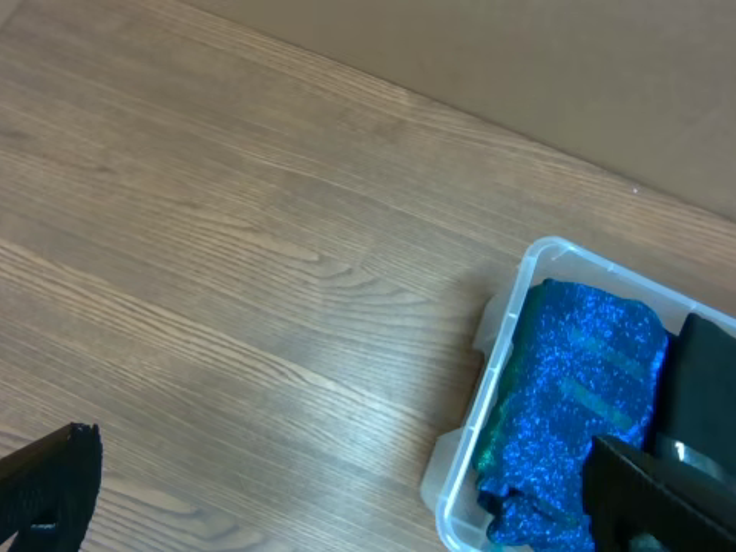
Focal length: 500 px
the container at pixel column 492, row 371 lateral offset from jaws ... right 0.125 meters
forward distance from fingertips along the gripper's pointing direction to the container at pixel column 492, row 371 ... 0.262 meters
